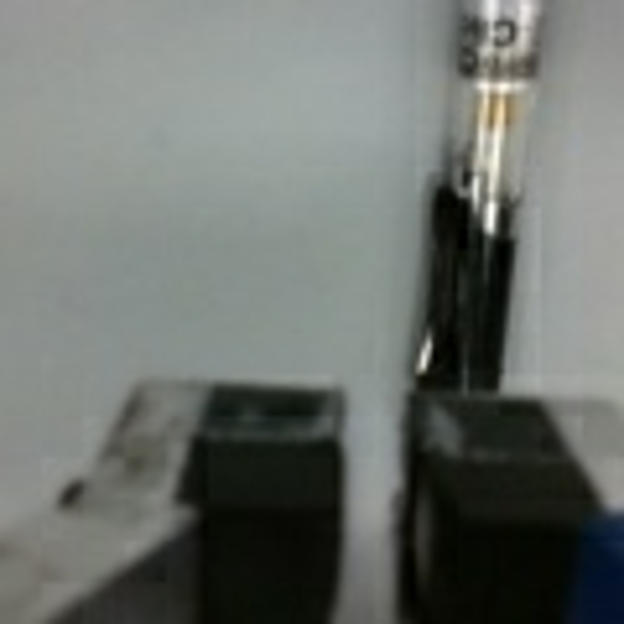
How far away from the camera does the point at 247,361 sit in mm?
159

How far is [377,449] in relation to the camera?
167mm

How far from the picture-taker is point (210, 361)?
0.159 m

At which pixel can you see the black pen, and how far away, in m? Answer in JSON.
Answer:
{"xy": [475, 262], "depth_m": 0.135}

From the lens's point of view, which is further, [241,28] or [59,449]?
[59,449]

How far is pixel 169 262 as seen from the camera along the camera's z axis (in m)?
0.149

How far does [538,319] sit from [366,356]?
0.110 feet

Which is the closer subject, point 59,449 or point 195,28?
point 195,28

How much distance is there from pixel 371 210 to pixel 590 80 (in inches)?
1.61

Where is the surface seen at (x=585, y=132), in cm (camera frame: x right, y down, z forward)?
(4.1, -3.4, 13.0)

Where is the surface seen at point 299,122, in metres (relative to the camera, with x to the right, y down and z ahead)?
(-0.007, -0.036, 0.134)

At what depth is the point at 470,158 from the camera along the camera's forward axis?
0.125 m

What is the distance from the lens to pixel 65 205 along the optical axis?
146 millimetres

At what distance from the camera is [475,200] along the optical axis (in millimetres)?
130

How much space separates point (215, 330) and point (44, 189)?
4.0 cm

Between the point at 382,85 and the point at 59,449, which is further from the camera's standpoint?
the point at 59,449

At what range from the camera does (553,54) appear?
0.411 feet
